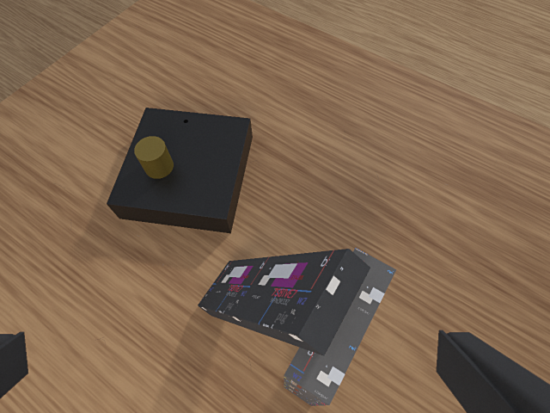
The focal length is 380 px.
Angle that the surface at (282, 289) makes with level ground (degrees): 59 degrees
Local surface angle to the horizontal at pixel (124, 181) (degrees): 0 degrees
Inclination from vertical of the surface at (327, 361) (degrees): 90 degrees
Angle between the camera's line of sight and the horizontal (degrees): 62 degrees
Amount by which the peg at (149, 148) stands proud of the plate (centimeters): 4 cm
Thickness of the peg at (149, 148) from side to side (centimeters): 3 cm
